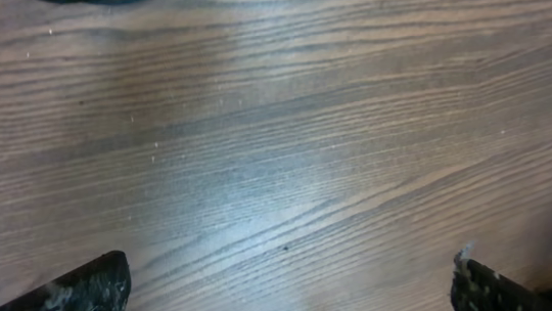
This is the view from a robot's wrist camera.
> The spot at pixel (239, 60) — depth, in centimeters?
22.2
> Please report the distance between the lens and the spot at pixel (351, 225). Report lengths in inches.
11.4
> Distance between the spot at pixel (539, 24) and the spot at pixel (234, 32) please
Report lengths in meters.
0.239
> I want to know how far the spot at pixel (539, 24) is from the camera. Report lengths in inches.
9.8
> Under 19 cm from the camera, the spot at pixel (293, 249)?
No.
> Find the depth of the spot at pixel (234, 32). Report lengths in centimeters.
21.5
